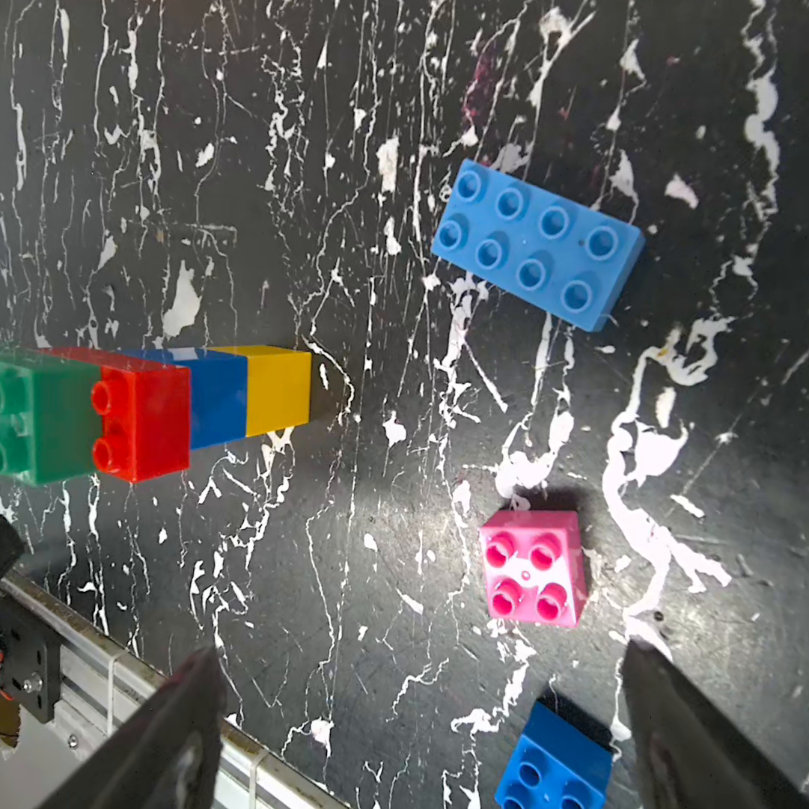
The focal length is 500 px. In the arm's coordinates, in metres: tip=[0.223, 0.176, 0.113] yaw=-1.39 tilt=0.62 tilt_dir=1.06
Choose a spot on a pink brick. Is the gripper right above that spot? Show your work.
Pink brick: at (533, 568)
Spot straight below the gripper: (552, 529)
Offset right in the image ≈ -0.005 m
Offset up in the image ≈ -0.013 m
Image right, in the arm's axes = (cos(yaw), sin(yaw)) = (cos(-1.39), sin(-1.39)) = (0.180, -0.984)
Image up, in the arm's axes = (-sin(yaw), cos(yaw)) = (0.984, 0.180)
Move = offset right × image right + offset up × image up = -0.005 × (0.180, -0.984) + (-0.013) × (0.984, 0.180) = (-0.014, 0.003) m
Target = tip + move = (0.223, 0.176) + (-0.014, 0.003) = (0.209, 0.179) m
Length of the move = √((-0.014)² + 0.003²) = 0.014 m
Lined up (within 0.02 m)? 0.014 < 0.02, so yes
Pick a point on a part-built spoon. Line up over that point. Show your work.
Part-built spoon: at (110, 411)
Spot straight below the gripper: (552, 529)
Offset right in the image ≈ -0.111 m
Offset up in the image ≈ 0.039 m
Image right, in the arm's axes = (cos(yaw), sin(yaw)) = (cos(-1.39), sin(-1.39)) = (0.180, -0.984)
Image up, in the arm's axes = (-sin(yaw), cos(yaw)) = (0.984, 0.180)
Move = offset right × image right + offset up × image up = -0.111 × (0.180, -0.984) + 0.039 × (0.984, 0.180) = (0.018, 0.116) m
Target = tip + move = (0.223, 0.176) + (0.018, 0.116) = (0.241, 0.292) m
Length of the move = √(0.018² + 0.116²) = 0.117 m
Lined up already (within 0.02 m)? 0.117 ≥ 0.02, so no
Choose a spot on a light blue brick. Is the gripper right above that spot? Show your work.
Light blue brick: at (540, 246)
Spot straight below the gripper: (552, 529)
Offset right in the image ≈ -0.006 m
Offset up in the image ≈ 0.086 m
Image right, in the arm's axes = (cos(yaw), sin(yaw)) = (cos(-1.39), sin(-1.39)) = (0.180, -0.984)
Image up, in the arm's axes = (-sin(yaw), cos(yaw)) = (0.984, 0.180)
Move = offset right × image right + offset up × image up = -0.006 × (0.180, -0.984) + 0.086 × (0.984, 0.180) = (0.084, 0.021) m
Target = tip + move = (0.223, 0.176) + (0.084, 0.021) = (0.307, 0.197) m
Length of the move = √(0.084² + 0.021²) = 0.087 m
Lined up (within 0.02 m)? 0.087 ≥ 0.02, so no
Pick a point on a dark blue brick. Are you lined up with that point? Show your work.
Dark blue brick: at (555, 770)
Spot straight below the gripper: (552, 529)
Offset right in the image ≈ 0.004 m
Offset up in the image ≈ -0.081 m
Image right, in the arm's axes = (cos(yaw), sin(yaw)) = (cos(-1.39), sin(-1.39)) = (0.180, -0.984)
Image up, in the arm's axes = (-sin(yaw), cos(yaw)) = (0.984, 0.180)
Move = offset right × image right + offset up × image up = 0.004 × (0.180, -0.984) + (-0.081) × (0.984, 0.180) = (-0.079, -0.019) m
Target = tip + move = (0.223, 0.176) + (-0.079, -0.019) = (0.144, 0.157) m
Length of the move = √((-0.079)² + (-0.019)²) = 0.081 m
Lined up (within 0.02 m)? 0.081 ≥ 0.02, so no
